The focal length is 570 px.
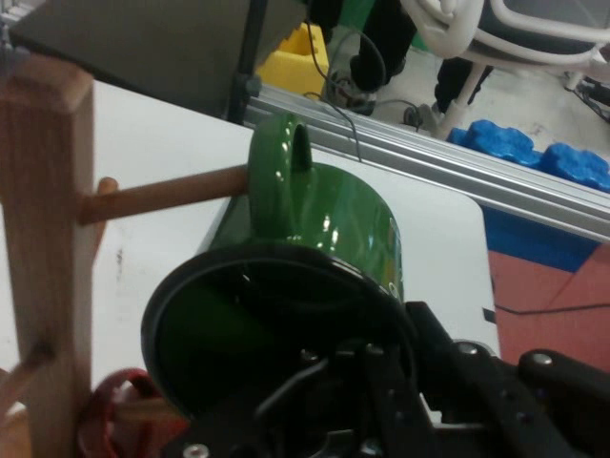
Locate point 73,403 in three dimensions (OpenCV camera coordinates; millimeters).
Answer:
(-102, 77, 255)

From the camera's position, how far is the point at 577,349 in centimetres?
129.6

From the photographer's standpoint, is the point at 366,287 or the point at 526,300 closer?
the point at 366,287

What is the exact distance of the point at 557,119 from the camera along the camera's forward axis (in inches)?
96.94

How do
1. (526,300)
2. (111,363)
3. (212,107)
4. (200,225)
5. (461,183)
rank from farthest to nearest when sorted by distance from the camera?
1. (526,300)
2. (461,183)
3. (212,107)
4. (200,225)
5. (111,363)

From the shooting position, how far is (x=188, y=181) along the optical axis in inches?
7.16

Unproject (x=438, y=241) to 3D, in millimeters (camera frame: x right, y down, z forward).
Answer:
(155, 16, 673)

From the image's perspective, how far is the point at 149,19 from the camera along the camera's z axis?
36.38 inches

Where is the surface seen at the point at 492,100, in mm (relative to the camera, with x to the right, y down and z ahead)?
(784, -537, 2439)

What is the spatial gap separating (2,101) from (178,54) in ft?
2.476

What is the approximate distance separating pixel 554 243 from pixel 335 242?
101.1 cm

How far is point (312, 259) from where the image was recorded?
136 millimetres

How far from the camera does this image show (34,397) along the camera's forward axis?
24.9 cm

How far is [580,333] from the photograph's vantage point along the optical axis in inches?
49.60

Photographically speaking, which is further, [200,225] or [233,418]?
[200,225]

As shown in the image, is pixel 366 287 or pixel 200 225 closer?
pixel 366 287

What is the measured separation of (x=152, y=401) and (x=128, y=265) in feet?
0.932

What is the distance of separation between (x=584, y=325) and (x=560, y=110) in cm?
157.9

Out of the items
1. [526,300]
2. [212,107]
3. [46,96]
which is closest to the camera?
[46,96]

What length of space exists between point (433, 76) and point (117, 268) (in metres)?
2.162

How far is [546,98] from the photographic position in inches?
102.31

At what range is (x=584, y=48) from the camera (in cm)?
126.0

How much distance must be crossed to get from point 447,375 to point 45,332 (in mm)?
157
